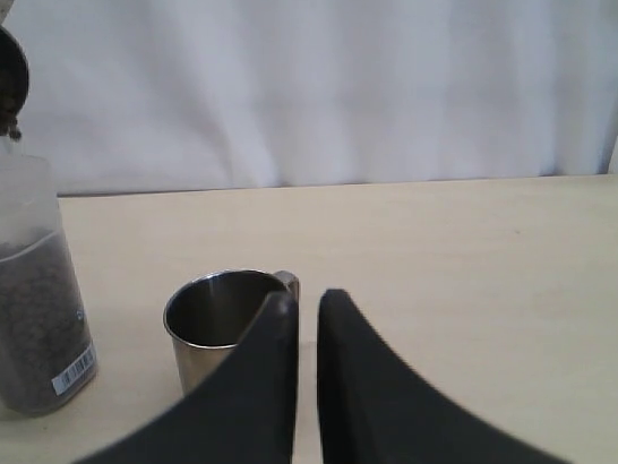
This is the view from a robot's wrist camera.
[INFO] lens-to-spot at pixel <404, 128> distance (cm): 64
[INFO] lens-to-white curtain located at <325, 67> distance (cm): 61
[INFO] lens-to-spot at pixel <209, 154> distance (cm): 68
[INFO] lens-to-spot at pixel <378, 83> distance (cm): 61
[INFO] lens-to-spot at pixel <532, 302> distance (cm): 47
